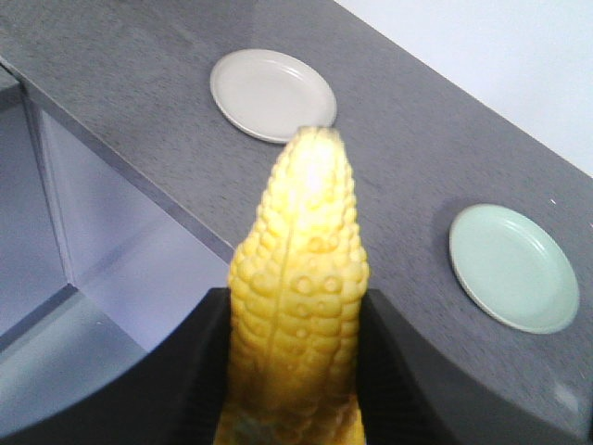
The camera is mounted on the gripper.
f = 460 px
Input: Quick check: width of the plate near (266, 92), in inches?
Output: About 7.8 inches
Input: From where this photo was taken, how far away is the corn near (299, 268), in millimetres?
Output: About 100 millimetres
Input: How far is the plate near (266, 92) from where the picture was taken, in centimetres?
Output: About 72.2 centimetres
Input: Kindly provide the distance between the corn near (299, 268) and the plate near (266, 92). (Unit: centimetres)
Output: About 65.2 centimetres
